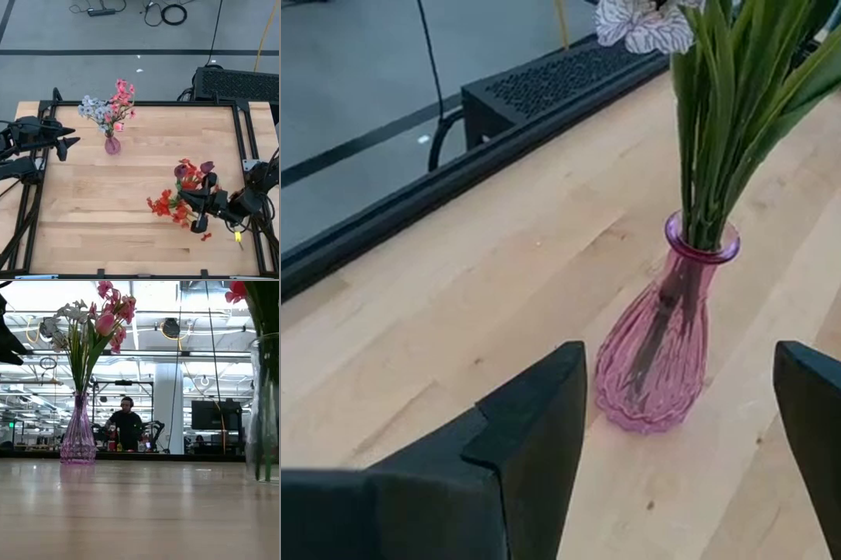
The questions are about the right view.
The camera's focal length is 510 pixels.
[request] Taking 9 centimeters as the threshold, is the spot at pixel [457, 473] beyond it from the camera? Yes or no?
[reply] No.
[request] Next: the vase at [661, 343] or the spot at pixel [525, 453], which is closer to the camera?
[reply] The spot at pixel [525, 453].
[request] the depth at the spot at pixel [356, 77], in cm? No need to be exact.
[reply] Roughly 223 centimeters.
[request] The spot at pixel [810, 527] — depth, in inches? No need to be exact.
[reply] Roughly 11 inches.
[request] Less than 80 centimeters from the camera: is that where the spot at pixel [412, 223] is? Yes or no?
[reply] Yes.
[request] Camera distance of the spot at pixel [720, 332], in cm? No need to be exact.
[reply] Roughly 37 centimeters.
